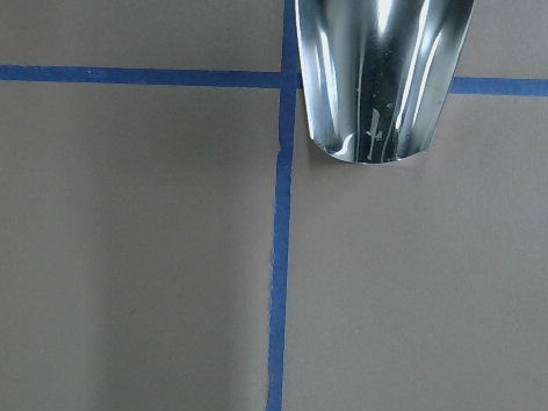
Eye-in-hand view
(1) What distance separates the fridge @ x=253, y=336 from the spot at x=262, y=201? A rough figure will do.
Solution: Not found.
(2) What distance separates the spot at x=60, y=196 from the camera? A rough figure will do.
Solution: 0.34 m.
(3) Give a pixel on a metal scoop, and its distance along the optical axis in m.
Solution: x=387, y=26, 0.30 m
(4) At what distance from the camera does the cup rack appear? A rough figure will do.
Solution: Not in this picture.
